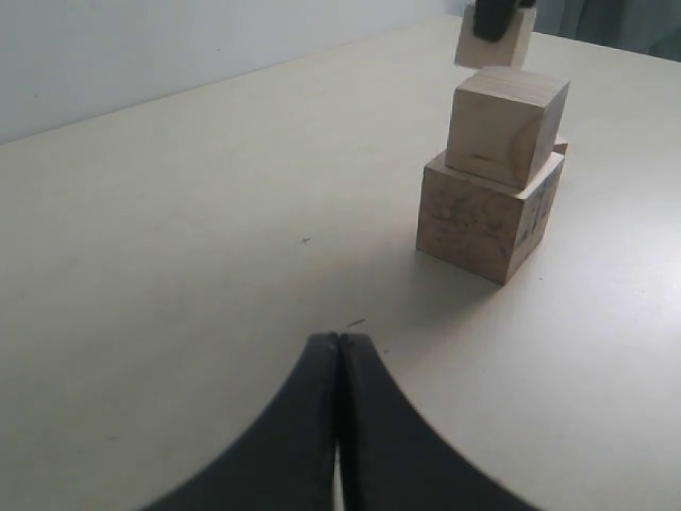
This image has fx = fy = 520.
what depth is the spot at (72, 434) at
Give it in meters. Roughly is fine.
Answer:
0.30 m
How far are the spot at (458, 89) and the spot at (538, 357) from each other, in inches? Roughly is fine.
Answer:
7 in
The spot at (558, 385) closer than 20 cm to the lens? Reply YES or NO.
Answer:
NO
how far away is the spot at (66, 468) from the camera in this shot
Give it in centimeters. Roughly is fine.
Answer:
28 cm
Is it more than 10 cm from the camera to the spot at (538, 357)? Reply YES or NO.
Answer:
YES
